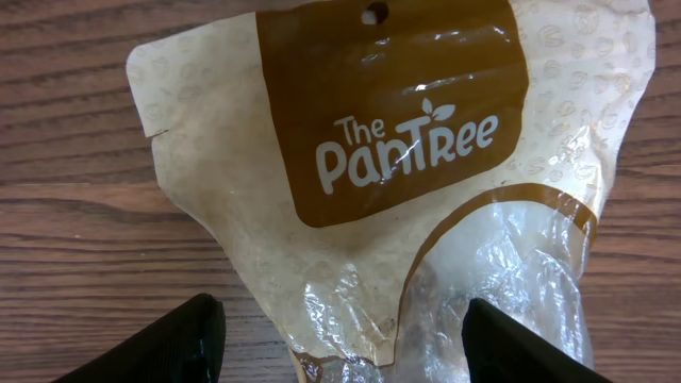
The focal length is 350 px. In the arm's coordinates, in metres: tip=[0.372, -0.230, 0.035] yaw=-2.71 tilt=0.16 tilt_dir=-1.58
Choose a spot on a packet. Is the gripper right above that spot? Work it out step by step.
Packet: pixel (386, 133)
Spot straight below the gripper: (336, 301)
Gap right in the image ≈ 0.013 m
Gap up in the image ≈ 0.049 m
Image right, in the arm's axes = (cos(yaw), sin(yaw)) = (cos(-2.71), sin(-2.71)) = (-0.908, -0.418)
Image up, in the arm's axes = (-sin(yaw), cos(yaw)) = (0.418, -0.908)
Move = gap right × image right + gap up × image up = 0.013 × (-0.908, -0.418) + 0.049 × (0.418, -0.908) = (0.009, -0.050) m
Target = tip + move = (0.372, -0.230) + (0.009, -0.050) = (0.381, -0.280) m
Distance to move = √(0.009² + (-0.050)²) = 0.051 m
Lined up (within 0.02 m)? 0.051 ≥ 0.02, so no
